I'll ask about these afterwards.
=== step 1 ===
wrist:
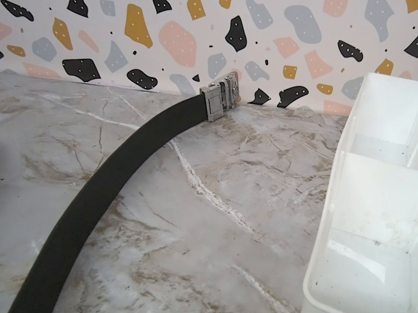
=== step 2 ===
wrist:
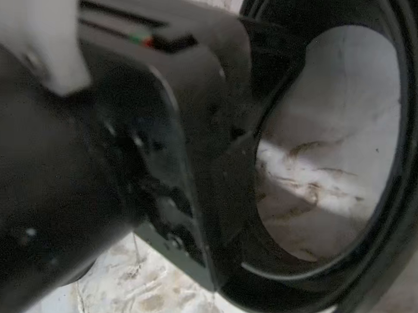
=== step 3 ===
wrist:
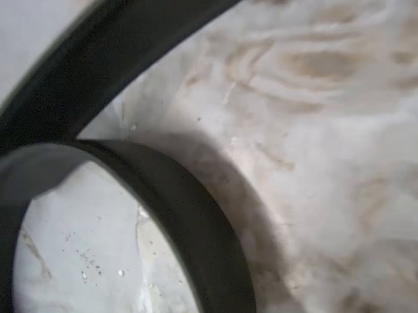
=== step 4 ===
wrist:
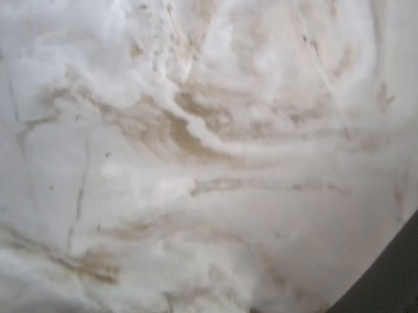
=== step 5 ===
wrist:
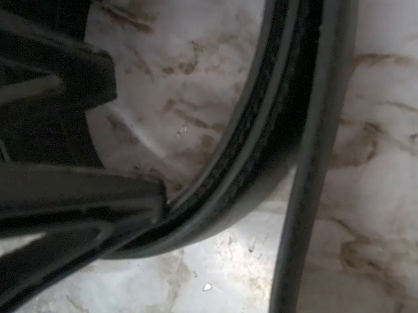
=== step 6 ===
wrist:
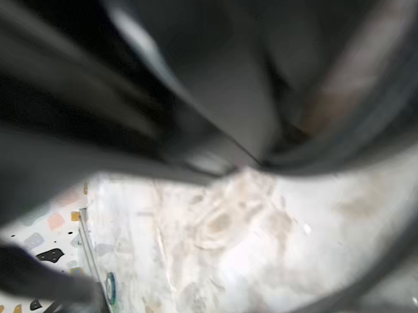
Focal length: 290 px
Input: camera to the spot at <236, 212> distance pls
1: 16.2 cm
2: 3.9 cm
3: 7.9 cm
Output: 1
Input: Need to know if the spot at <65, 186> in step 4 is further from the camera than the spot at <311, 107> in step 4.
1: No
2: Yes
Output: 2
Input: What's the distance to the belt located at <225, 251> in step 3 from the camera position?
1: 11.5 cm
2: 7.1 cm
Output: 1
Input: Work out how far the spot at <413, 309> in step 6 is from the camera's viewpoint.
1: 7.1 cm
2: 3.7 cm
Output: 1
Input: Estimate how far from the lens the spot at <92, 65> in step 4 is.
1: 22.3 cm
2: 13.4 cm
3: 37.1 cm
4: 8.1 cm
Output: 2
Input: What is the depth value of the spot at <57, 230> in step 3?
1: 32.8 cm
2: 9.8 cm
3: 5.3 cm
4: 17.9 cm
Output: 4
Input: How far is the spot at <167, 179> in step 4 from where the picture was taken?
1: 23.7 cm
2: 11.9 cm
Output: 2
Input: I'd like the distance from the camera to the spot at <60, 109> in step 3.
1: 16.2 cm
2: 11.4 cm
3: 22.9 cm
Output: 1
